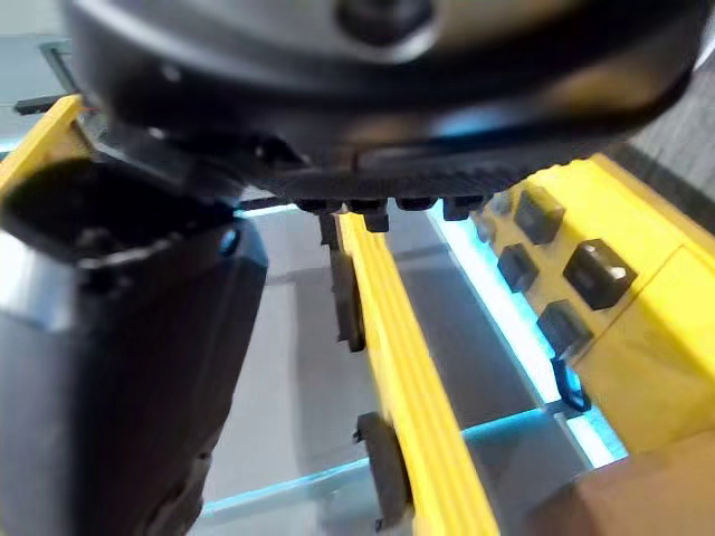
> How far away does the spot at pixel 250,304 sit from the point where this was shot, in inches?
3.2in
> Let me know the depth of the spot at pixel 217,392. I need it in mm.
85mm
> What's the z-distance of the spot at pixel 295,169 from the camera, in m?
0.062m
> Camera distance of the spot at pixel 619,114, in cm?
4.7cm
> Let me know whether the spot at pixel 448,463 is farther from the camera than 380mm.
nope
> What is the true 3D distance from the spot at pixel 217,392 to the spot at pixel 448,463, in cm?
26.7cm
